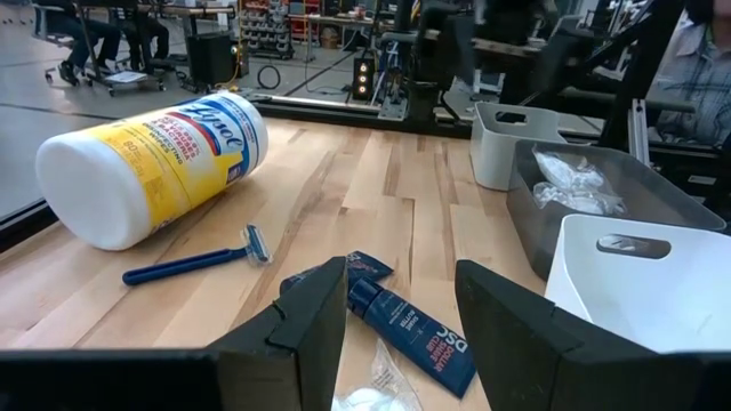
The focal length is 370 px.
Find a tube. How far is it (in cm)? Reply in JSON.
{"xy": [407, 336], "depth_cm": 26.3}
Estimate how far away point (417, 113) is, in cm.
68.3
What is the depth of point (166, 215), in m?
0.337
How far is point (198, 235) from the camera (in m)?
0.373
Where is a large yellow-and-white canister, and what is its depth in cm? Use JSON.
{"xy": [149, 160], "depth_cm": 31.2}
